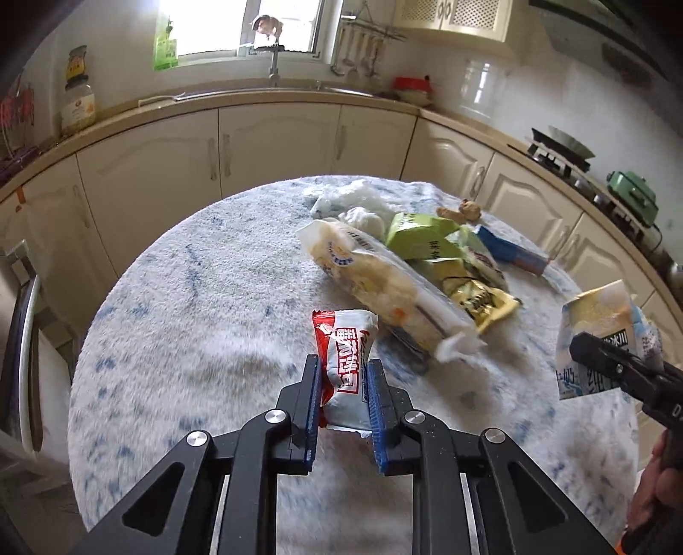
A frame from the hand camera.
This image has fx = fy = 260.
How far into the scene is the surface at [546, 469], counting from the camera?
12.8 cm
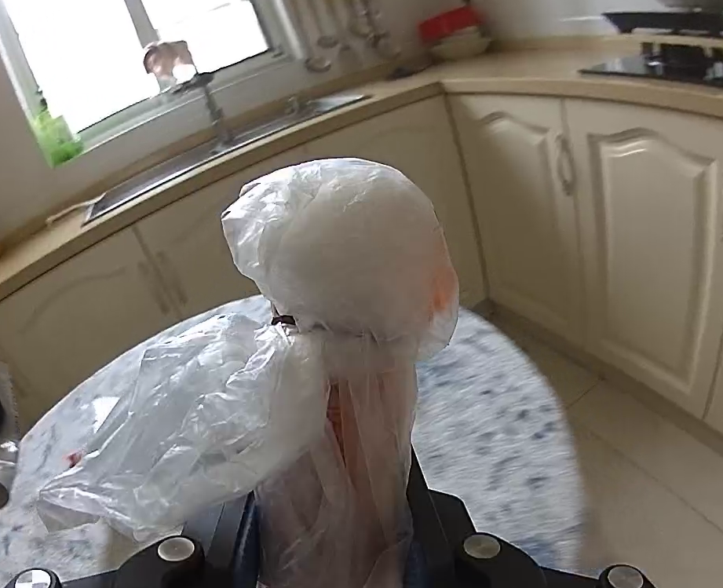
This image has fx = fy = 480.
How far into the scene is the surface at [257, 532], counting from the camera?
8.9 cm
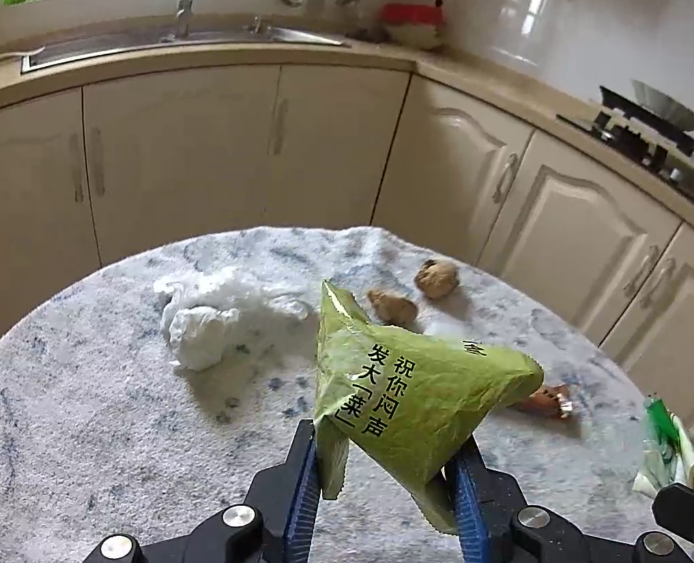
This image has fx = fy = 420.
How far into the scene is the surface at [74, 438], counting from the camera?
21.4 cm
